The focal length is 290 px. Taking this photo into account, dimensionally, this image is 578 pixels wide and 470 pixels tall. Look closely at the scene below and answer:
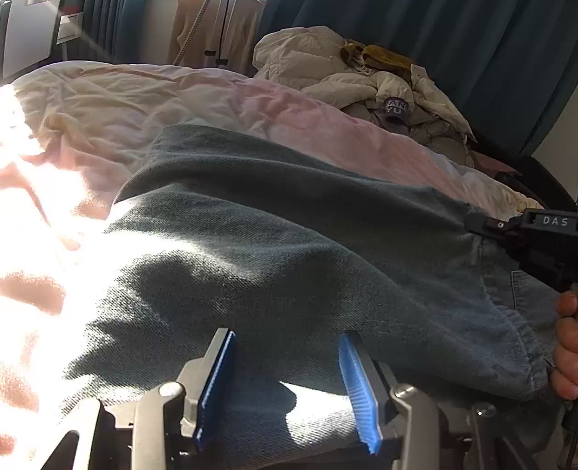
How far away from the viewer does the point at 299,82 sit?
0.849 meters

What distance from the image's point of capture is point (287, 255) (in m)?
0.144

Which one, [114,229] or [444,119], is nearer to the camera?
[114,229]

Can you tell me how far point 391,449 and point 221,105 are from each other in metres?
0.394

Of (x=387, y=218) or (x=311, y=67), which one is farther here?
(x=311, y=67)

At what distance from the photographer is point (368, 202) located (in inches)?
8.03

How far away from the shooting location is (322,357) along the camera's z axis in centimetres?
12.6

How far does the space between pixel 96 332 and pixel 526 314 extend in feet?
1.220

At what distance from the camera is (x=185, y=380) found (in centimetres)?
8.2

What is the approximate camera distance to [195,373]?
86 mm

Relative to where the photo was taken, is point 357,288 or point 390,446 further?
point 357,288

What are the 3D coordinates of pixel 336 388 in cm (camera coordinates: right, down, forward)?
(2.2, 6.9, 11.4)

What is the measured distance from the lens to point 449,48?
1031mm

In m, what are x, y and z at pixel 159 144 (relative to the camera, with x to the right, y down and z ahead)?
(-0.102, -0.074, 0.202)

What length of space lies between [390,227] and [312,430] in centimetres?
15.6

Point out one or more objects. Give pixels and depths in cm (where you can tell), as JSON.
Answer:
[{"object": "jeans", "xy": [285, 262], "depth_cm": 14.1}, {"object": "stand", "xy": [229, 10]}]

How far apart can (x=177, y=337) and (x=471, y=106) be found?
1.696 m

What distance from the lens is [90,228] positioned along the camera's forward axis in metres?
0.176
